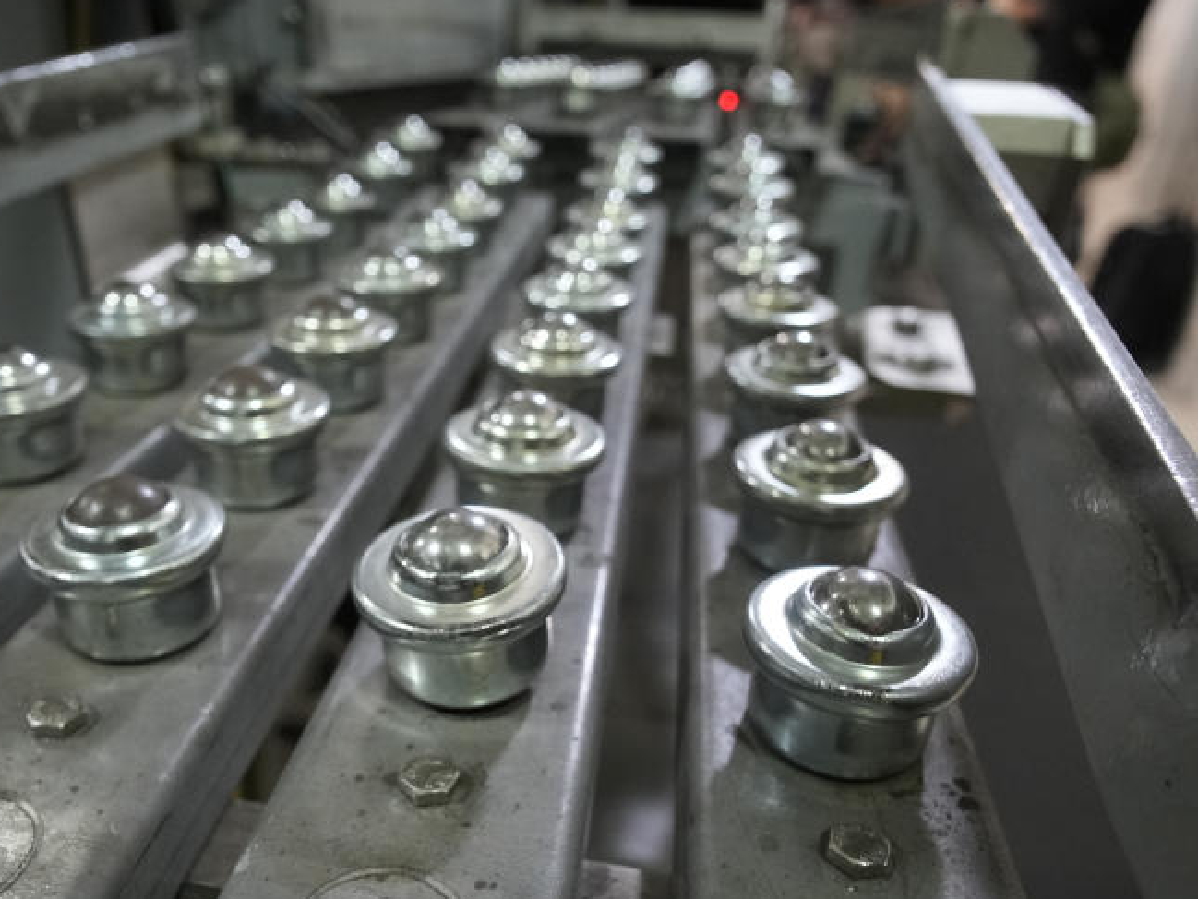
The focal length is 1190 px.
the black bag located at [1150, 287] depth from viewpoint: 272.0 centimeters
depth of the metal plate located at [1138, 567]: 51.9 centimeters
